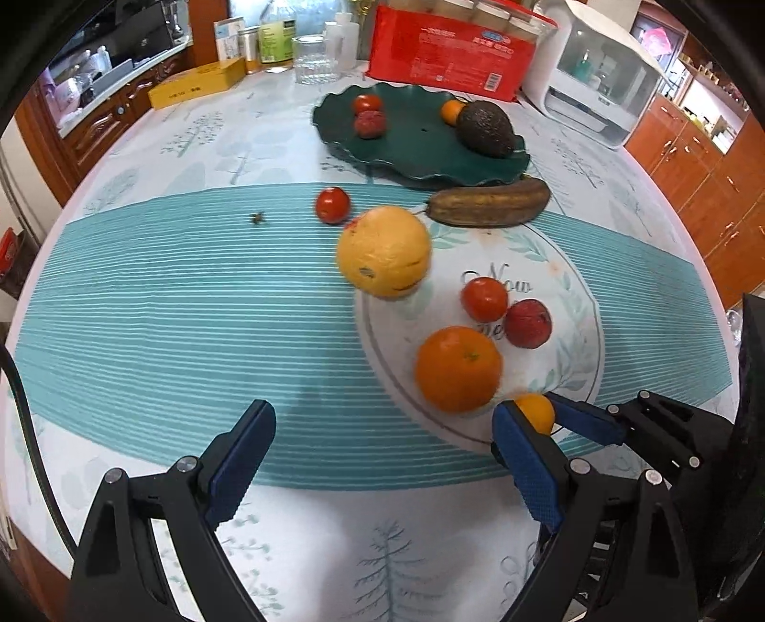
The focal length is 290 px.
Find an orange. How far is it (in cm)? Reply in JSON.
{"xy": [458, 368], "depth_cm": 13.5}
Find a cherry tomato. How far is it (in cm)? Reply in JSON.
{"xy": [365, 102], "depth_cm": 26.5}
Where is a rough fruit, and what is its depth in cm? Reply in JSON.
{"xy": [527, 320], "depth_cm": 16.4}
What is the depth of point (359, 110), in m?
0.269
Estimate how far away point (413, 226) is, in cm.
15.4
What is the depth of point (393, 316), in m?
0.181
